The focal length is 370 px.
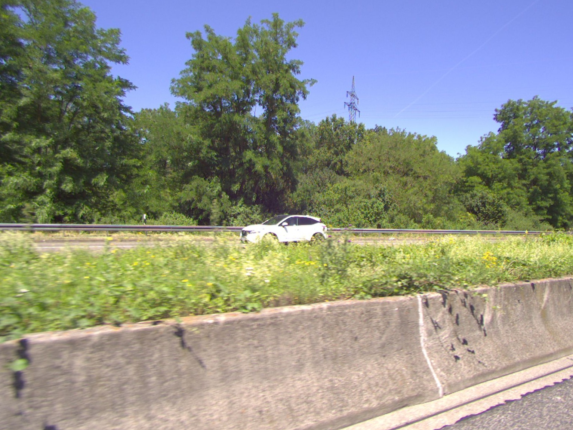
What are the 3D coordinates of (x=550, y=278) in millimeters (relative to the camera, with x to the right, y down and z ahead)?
(3377, 784, 4727)

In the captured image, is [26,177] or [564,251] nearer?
[564,251]

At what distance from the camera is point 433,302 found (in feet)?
11.7

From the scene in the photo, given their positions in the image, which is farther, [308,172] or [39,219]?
[308,172]

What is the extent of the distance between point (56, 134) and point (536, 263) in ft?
80.7

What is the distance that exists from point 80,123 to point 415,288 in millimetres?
25951

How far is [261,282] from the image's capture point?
302 centimetres

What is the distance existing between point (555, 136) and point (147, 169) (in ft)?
173

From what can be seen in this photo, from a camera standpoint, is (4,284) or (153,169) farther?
(153,169)

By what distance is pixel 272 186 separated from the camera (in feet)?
99.5

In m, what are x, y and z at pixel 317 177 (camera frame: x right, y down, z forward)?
(5.55, -6.42, 66.17)

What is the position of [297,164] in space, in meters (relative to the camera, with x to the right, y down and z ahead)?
(0.78, -3.63, 27.61)

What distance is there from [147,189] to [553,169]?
51114mm

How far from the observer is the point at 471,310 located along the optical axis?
12.5ft

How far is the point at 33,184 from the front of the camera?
20857 millimetres

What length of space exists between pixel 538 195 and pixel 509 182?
4.48 metres

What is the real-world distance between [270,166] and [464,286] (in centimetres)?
2377

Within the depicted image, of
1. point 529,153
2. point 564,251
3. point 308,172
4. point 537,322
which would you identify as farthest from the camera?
point 308,172

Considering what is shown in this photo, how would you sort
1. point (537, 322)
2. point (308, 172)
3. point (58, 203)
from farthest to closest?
1. point (308, 172)
2. point (58, 203)
3. point (537, 322)

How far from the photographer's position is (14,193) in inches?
774

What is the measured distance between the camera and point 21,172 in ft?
65.2

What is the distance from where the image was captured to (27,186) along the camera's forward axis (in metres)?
21.0

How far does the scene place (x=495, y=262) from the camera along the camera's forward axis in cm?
453
